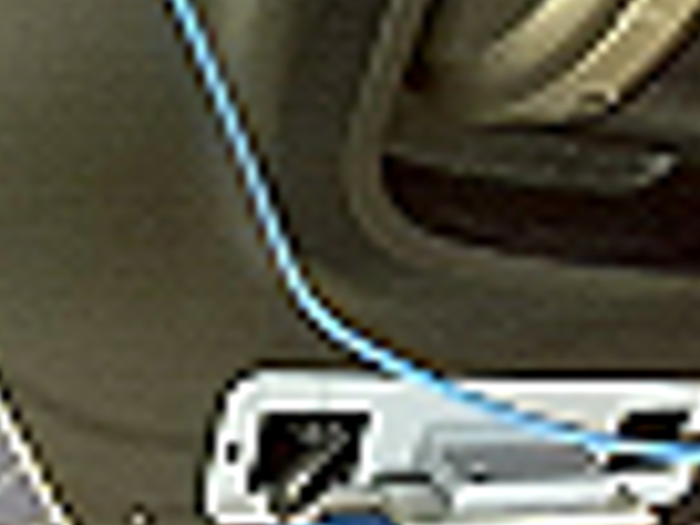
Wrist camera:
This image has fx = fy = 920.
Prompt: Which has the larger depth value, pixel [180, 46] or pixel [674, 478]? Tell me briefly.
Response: Pixel [674, 478] is the more distant one.

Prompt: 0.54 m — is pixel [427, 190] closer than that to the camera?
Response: Yes.

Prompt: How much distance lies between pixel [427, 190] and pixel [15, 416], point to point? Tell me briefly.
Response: ~0.149 m

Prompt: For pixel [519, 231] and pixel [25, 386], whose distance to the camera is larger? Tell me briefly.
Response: Farther: pixel [519, 231]

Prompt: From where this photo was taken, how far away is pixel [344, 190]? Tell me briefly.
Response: Roughly 0.257 m from the viewpoint.

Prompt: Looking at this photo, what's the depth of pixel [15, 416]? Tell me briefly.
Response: 0.260 m.

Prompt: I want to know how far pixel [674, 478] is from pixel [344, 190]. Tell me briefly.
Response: I'd say 0.226 m.

